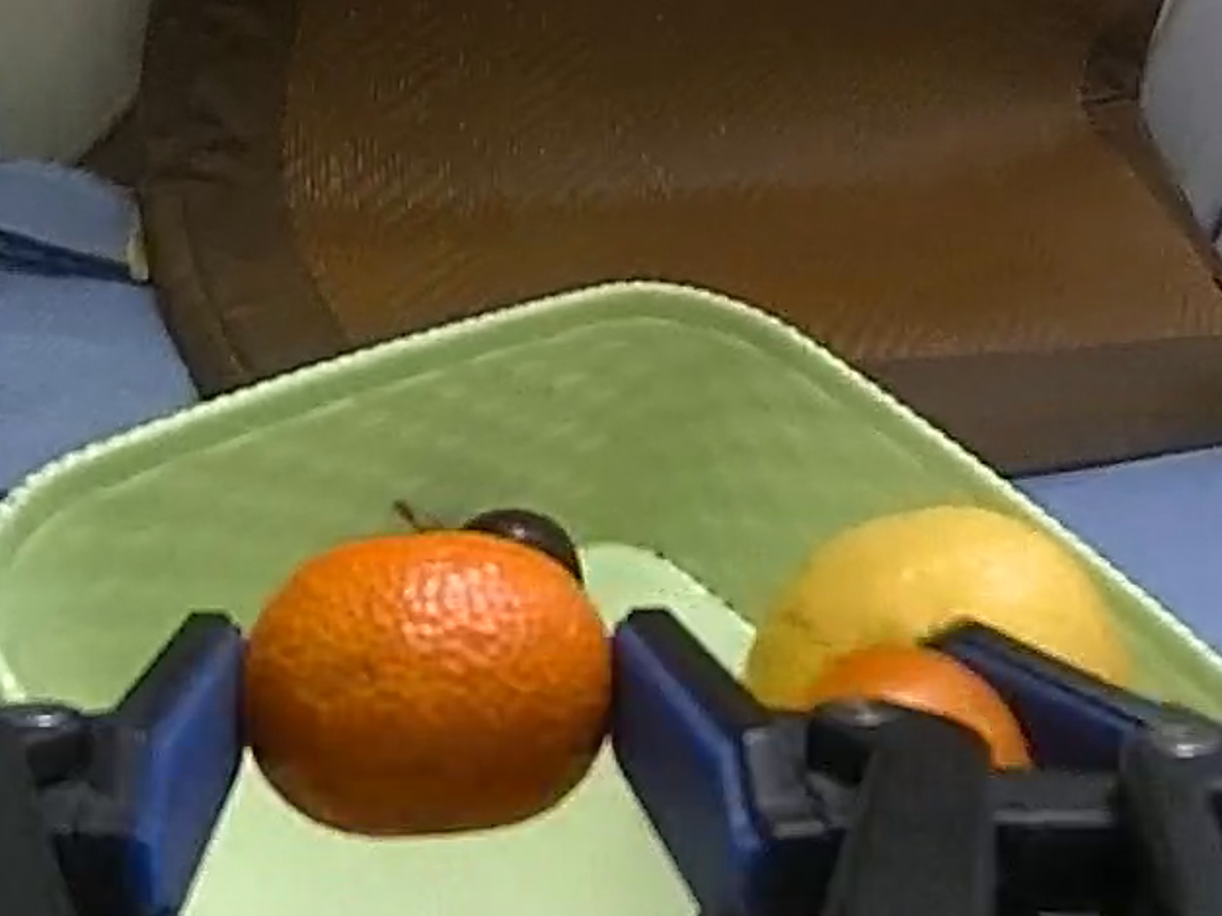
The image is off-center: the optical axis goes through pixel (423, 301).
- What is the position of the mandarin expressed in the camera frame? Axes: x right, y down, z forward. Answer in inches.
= (-0.1, 1.4, 5.2)
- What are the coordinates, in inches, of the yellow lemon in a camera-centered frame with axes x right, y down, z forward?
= (2.7, 1.6, 7.9)
